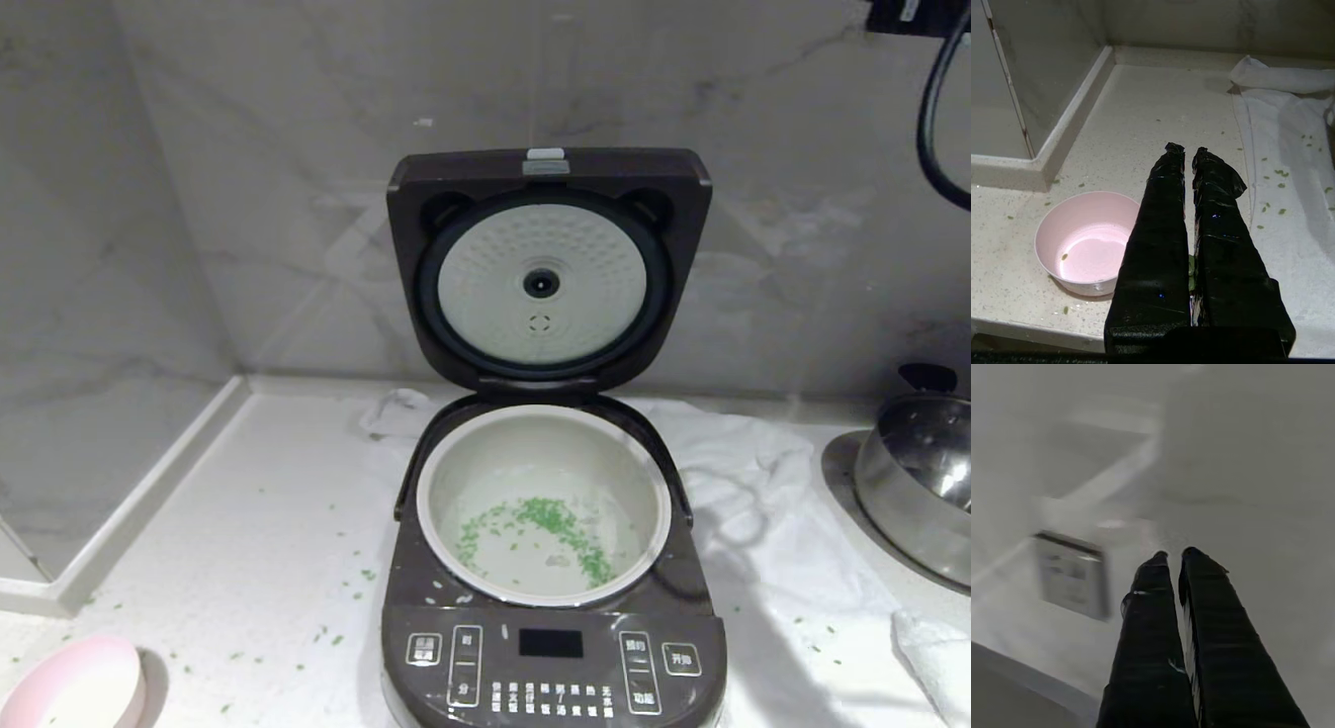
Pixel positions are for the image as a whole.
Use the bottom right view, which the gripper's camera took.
closest to lens, pixel (1099, 398) or the wall socket near (1070, 574) ... pixel (1099, 398)
estimated depth of pixel (1334, 479) (cm) ... 33
pixel (1175, 381) depth estimate (cm) ... 36
camera depth of pixel (1262, 518) (cm) ... 38
pixel (1334, 589) depth value (cm) ... 37
pixel (1183, 456) observed depth (cm) ... 39
pixel (1165, 539) observed depth (cm) ... 44
